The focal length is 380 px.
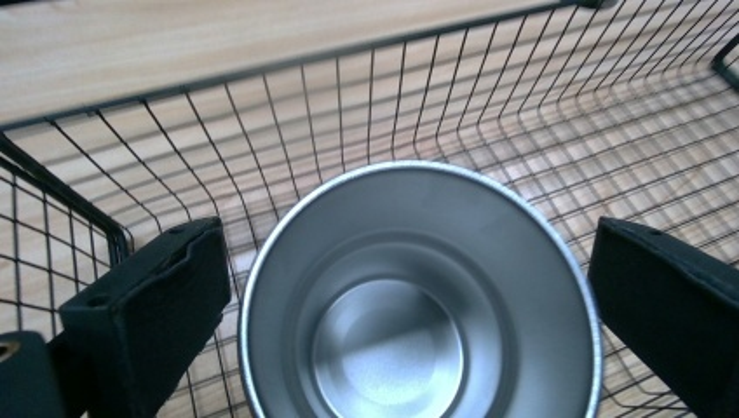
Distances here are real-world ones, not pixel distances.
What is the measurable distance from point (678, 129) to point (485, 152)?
12.0 cm

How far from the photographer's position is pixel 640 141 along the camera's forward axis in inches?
8.37

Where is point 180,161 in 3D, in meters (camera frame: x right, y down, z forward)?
(-0.097, -0.025, 0.193)

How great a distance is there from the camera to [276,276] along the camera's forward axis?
3.75 inches

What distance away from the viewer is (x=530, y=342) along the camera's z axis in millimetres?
103

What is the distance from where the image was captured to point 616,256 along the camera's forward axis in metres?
0.078

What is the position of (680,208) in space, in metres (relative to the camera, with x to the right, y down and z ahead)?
(0.161, -0.001, 0.195)

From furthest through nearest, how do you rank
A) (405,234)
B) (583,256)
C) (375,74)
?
(375,74) → (583,256) → (405,234)

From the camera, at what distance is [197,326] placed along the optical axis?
0.243 feet

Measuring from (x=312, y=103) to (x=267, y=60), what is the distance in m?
0.045

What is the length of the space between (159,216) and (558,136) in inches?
8.35

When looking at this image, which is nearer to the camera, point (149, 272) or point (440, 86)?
point (149, 272)

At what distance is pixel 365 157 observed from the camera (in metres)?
0.199

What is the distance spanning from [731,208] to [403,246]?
188 mm

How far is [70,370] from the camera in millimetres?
53

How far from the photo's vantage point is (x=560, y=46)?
0.245 m

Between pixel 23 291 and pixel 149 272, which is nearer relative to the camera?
pixel 149 272

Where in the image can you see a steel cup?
[419, 295]
